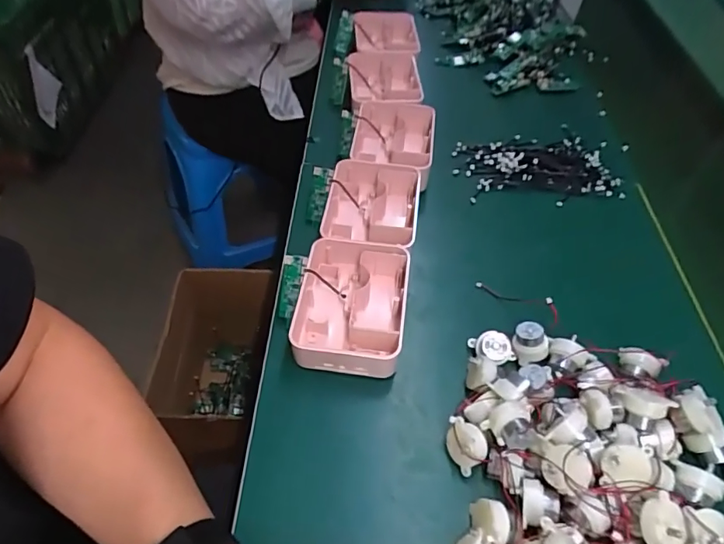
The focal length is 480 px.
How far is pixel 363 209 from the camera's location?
1.820 ft

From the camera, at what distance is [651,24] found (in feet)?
2.687

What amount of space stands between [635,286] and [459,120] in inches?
14.58

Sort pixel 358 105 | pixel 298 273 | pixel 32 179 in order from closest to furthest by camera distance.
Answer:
pixel 298 273, pixel 358 105, pixel 32 179

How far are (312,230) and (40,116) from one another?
1.273 meters

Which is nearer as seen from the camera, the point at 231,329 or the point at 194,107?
the point at 194,107

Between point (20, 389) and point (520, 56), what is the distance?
76.8 cm

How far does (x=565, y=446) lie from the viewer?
0.356m

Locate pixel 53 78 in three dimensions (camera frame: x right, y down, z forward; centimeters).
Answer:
(-87.5, -54.9, 135.8)

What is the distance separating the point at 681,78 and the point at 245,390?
3.722 feet

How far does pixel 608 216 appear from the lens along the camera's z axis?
57.2cm

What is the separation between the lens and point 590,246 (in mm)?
554

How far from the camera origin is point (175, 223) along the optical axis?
1282 mm

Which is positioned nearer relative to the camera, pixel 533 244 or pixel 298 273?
pixel 298 273

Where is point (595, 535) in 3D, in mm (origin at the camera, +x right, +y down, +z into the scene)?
(165, 186, 338)

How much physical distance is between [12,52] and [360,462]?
4.777ft

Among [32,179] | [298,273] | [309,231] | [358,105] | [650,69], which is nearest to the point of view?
[298,273]

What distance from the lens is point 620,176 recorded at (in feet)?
1.974

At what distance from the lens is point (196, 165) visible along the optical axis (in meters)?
1.107

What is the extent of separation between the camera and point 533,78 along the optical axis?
0.746 m

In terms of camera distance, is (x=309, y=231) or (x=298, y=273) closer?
(x=298, y=273)

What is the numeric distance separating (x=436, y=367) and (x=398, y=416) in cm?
6.1

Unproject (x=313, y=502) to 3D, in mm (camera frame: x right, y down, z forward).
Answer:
(-38, 180, 374)
